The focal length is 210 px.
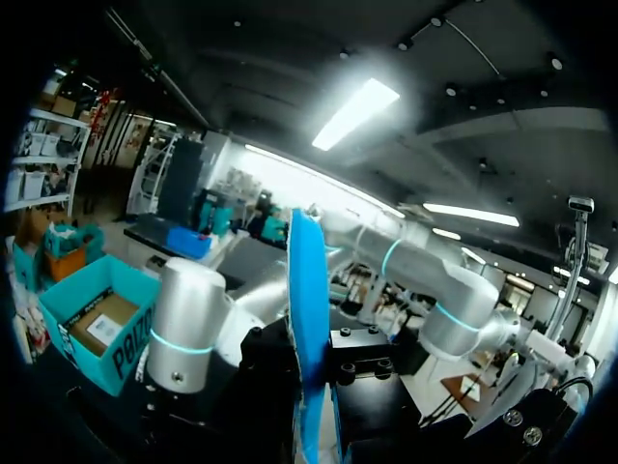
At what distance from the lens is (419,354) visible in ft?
5.772

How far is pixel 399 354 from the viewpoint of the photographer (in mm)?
1781

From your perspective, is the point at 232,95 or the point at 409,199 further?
the point at 409,199

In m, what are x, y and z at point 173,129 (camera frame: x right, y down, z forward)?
(-3.346, -2.569, 3.451)

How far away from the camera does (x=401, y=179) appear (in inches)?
167.38

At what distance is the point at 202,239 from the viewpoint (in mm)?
1321

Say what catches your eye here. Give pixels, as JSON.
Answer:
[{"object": "insole", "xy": [309, 319]}]

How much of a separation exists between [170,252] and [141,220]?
571 mm

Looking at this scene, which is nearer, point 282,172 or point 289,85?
point 289,85

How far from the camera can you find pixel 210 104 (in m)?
3.300

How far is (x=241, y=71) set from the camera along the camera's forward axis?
2.352 metres

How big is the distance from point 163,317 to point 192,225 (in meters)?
1.810

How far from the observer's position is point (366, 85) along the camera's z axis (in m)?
1.296

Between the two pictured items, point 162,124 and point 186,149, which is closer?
point 186,149

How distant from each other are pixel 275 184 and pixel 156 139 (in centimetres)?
325.2

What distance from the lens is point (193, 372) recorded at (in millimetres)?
199

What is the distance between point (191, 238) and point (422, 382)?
2816 mm

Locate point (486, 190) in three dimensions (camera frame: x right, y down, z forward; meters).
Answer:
(3.179, -0.870, 2.725)
